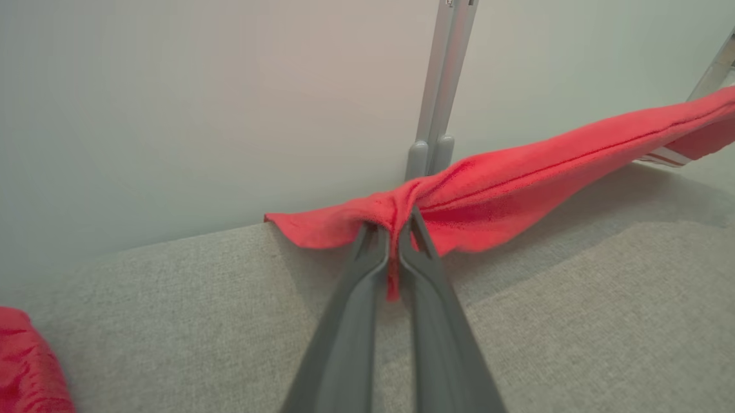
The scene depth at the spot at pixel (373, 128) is 0.514 m.
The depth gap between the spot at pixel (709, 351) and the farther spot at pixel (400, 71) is 0.299 m.
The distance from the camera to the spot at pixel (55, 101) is 0.344 m.
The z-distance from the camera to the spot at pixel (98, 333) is 0.169 m.
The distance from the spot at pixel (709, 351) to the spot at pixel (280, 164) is 0.495 m.
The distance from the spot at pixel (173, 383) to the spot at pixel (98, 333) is 0.057 m.
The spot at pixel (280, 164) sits 0.496 m from the camera.
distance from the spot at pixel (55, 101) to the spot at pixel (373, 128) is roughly 0.397 m
